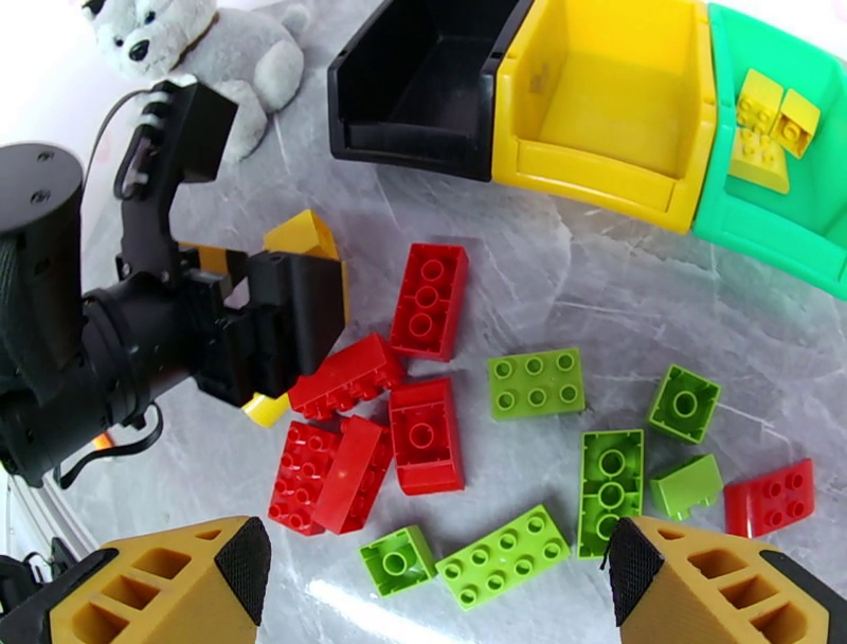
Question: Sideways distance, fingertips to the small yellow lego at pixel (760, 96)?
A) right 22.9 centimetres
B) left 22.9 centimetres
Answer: A

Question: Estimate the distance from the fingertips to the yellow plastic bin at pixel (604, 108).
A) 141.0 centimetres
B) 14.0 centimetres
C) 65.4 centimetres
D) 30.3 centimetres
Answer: D

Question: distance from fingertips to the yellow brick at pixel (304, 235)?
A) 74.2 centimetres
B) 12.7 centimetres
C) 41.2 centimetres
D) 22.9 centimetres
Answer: D

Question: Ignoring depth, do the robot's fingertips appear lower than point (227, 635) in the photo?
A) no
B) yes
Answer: A

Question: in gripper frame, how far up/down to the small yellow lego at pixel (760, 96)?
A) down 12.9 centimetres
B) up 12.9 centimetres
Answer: B

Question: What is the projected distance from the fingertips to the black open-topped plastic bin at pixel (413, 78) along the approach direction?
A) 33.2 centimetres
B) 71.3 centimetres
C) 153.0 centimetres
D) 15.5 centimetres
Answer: A

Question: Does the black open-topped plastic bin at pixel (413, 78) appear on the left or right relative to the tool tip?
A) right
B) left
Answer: B

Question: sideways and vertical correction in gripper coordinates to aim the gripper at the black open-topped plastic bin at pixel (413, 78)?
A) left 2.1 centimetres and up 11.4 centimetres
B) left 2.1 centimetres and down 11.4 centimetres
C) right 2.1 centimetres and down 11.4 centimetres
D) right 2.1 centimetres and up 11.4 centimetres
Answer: A

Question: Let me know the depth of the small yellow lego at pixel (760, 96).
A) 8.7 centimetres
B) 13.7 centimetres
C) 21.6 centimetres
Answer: C

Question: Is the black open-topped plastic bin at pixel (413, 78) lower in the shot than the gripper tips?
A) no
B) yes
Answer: A

